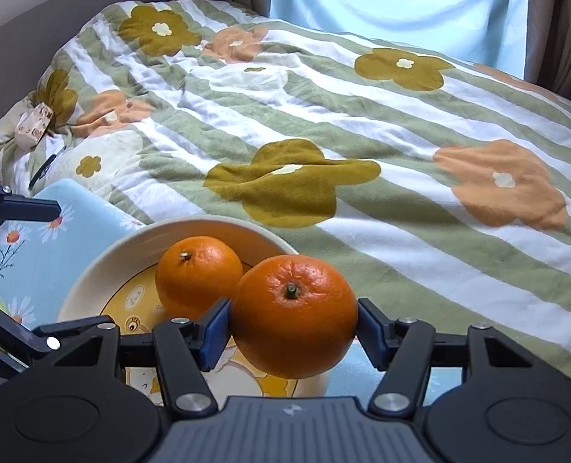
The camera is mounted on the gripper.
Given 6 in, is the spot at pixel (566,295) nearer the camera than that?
No
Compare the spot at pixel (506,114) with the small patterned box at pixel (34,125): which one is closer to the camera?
the spot at pixel (506,114)
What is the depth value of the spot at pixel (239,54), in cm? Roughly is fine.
The depth is 99 cm.
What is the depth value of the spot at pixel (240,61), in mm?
Roughly 973 mm from the viewpoint.
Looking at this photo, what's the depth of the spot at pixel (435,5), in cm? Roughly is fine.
It's roughly 99 cm from the lens.
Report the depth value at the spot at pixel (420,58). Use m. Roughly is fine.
0.84 m from the camera.
